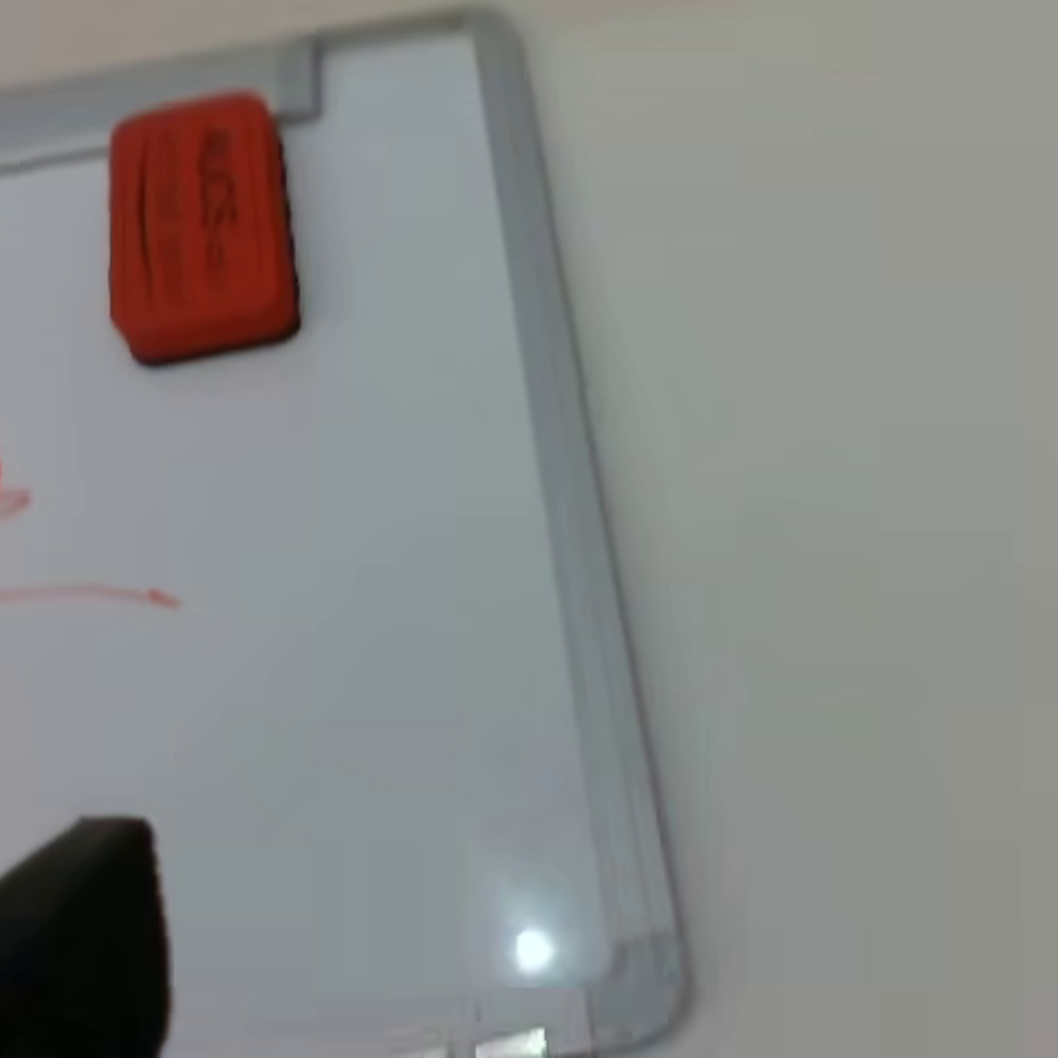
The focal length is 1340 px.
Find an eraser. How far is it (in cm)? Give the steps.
Position in the image: (203, 221)
Opposite edges: (108, 238), (290, 217)
Apparent span = √((290 − 108)² + (238 − 217)²) = 183 px
Physical span ≈ 5.9 cm
Depth = focal length × physical span ÷ apparent span = 1340 × 5.9 ÷ 183 = 43.2 cm
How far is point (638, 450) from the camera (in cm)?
40.8
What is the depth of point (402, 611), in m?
0.39
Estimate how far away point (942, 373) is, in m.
0.41
